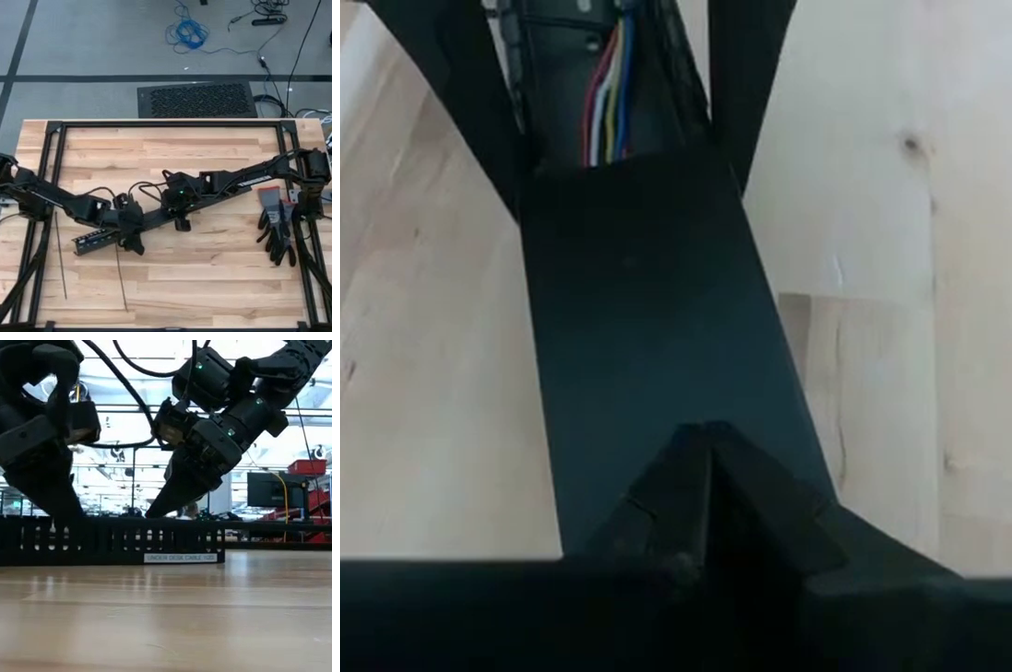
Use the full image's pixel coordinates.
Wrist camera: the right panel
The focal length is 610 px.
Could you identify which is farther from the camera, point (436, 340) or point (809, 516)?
point (436, 340)

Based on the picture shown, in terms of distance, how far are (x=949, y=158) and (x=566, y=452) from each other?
0.139m

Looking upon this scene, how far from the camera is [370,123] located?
192mm

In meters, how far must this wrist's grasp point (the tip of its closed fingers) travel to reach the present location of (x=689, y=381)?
0.011

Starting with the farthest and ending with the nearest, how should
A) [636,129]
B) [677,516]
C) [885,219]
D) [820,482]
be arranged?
[885,219]
[636,129]
[820,482]
[677,516]

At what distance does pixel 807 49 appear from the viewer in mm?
198

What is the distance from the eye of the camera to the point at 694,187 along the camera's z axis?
12.4 cm

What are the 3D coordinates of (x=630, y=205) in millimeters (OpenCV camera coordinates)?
(-9, -26, 123)

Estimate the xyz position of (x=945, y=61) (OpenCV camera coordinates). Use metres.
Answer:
(0.083, -0.085, 0.191)

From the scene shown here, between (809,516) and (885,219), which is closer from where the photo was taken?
(809,516)

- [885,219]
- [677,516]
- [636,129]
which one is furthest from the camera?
[885,219]

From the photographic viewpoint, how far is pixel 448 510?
142mm

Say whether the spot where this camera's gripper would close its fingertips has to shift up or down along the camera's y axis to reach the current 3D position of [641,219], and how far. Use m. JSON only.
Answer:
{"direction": "up", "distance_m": 0.043}

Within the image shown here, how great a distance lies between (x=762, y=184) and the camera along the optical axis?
177 millimetres

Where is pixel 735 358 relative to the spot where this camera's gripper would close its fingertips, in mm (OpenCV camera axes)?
(5, -15, 2)

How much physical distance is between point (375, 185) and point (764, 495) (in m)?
0.163

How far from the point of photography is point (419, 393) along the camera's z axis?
0.507 feet

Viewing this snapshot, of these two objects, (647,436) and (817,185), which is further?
(817,185)

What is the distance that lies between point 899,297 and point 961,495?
5.1 cm

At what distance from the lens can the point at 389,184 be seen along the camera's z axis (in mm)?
182

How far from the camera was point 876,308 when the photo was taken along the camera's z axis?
0.520 ft

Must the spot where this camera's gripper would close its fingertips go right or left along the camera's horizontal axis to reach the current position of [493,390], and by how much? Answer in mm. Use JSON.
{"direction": "left", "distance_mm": 52}

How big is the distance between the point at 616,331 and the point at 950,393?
86mm

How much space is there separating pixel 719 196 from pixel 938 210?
0.077m

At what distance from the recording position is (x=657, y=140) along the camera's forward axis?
5.15 inches

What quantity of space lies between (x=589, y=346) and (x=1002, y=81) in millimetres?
158

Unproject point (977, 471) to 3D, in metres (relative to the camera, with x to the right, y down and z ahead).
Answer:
(0.068, 0.031, 0.140)
